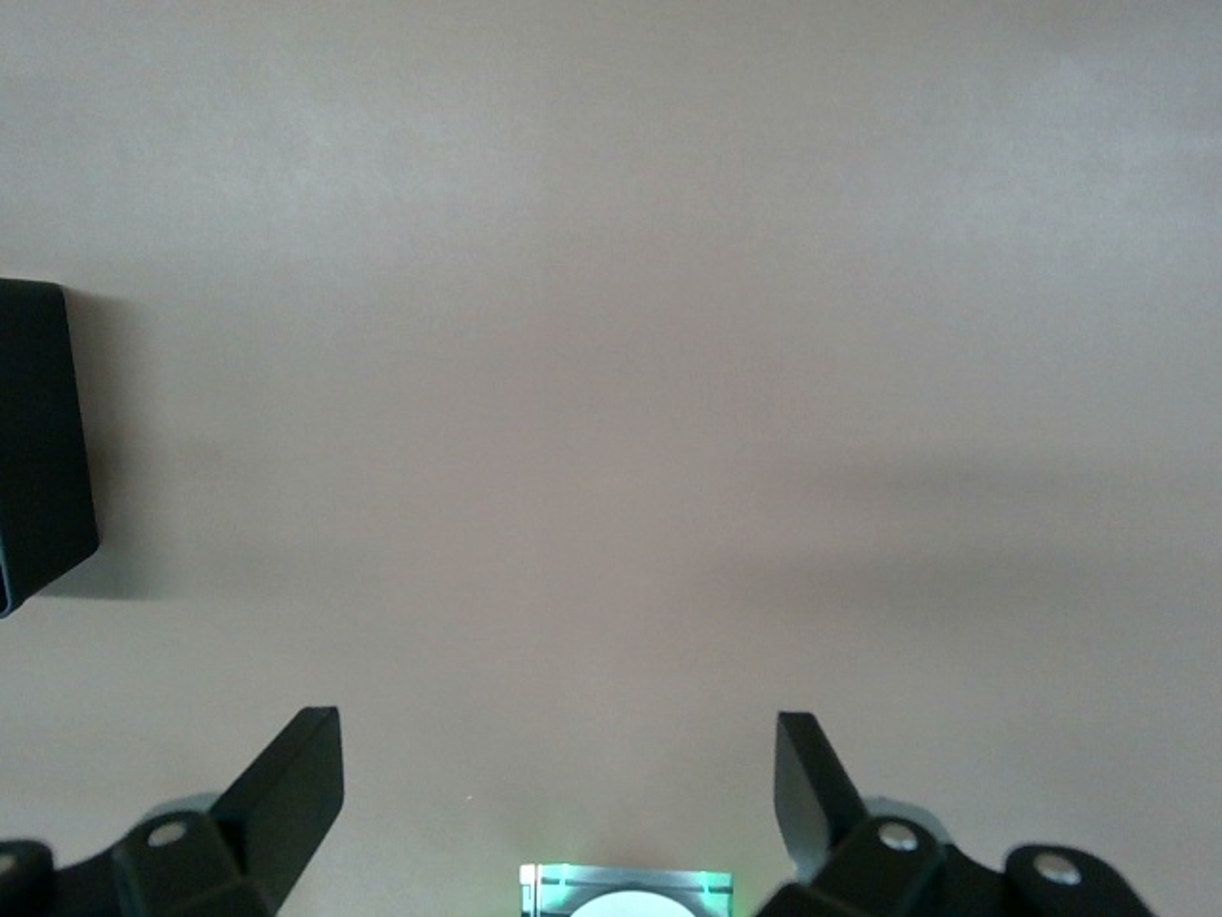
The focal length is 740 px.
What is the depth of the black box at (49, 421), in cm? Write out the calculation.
Real size ≈ 22.1 cm
Opposite edges: (49, 285), (49, 581)
Apparent size = 581 - 285 = 296 px
Distance = focal length × real size / apparent size = 740 × 22.1 / 296 = 55.3 cm
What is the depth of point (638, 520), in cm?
59.0
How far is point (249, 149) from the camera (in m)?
0.53
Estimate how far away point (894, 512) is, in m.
0.58
